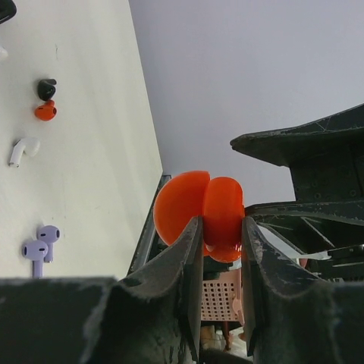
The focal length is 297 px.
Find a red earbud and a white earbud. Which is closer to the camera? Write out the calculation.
Red earbud: at (45, 111), depth ≈ 26.0 cm
White earbud: at (22, 150), depth ≈ 22.8 cm
Compare the depths: 22.8 < 26.0
Answer: white earbud
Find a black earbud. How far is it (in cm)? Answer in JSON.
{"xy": [47, 89], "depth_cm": 26.5}
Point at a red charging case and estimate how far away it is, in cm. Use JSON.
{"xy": [180, 205], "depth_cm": 15.4}
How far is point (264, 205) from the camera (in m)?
0.169
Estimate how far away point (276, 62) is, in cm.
71.7
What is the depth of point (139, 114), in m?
0.600
